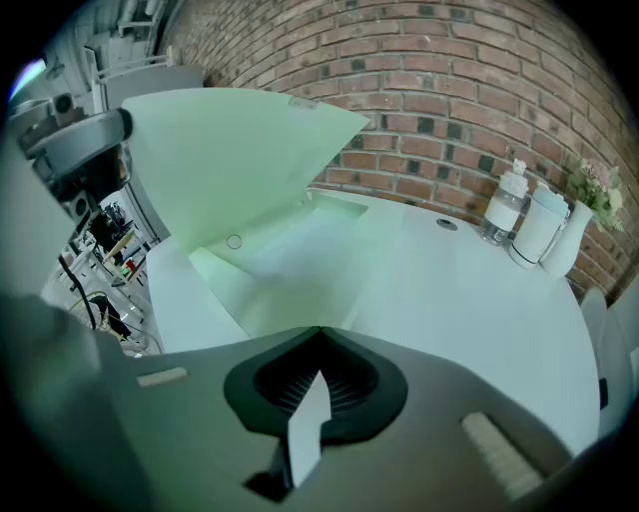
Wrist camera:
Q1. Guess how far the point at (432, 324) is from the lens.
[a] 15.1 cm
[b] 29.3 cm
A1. [a] 15.1 cm

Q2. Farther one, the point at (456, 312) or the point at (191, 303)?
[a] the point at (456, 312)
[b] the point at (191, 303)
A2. [b] the point at (191, 303)

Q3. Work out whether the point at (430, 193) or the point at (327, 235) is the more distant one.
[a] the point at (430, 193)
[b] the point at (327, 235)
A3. [a] the point at (430, 193)

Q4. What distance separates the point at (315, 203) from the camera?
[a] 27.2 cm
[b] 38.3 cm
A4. [b] 38.3 cm

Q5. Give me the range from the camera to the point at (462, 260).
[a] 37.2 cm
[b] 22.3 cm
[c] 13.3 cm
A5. [b] 22.3 cm

